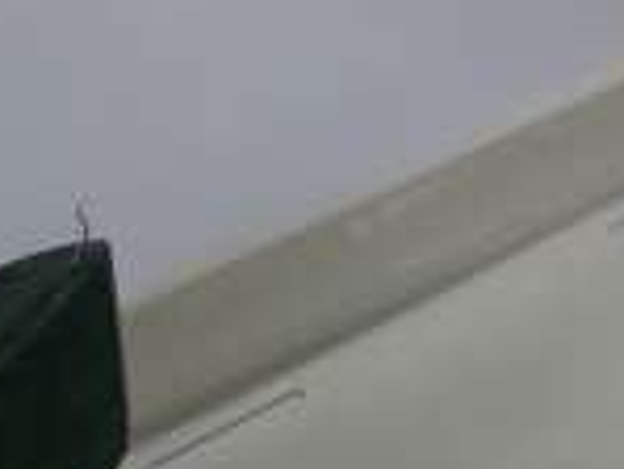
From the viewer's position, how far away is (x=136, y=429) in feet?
0.62

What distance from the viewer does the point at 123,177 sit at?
0.24 m

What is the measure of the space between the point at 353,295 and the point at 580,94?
0.07 m

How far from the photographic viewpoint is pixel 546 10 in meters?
0.26

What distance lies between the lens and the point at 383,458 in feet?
0.60

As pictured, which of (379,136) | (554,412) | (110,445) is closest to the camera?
(110,445)

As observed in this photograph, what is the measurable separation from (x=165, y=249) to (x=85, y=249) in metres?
0.13

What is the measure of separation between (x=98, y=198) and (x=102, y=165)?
0.46 inches

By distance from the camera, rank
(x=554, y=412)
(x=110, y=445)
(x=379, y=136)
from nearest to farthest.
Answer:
(x=110, y=445) < (x=554, y=412) < (x=379, y=136)

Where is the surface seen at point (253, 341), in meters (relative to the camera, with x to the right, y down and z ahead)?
(-0.011, 0.022, 0.191)

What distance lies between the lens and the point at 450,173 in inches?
7.39

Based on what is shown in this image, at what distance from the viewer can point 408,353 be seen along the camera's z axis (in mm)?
198

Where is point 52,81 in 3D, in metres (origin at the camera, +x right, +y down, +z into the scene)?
(-0.073, -0.043, 0.269)

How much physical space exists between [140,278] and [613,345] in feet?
0.36

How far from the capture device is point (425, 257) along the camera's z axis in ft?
0.66

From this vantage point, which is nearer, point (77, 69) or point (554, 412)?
point (554, 412)

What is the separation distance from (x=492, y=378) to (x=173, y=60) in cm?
13.6

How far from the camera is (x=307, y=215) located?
180mm

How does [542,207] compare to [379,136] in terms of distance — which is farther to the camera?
[379,136]

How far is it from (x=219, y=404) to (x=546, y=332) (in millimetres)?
72

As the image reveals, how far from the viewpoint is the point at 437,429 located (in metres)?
0.19

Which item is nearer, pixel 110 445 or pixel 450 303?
pixel 110 445

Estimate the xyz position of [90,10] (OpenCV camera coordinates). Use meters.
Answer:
(-0.067, -0.069, 0.287)
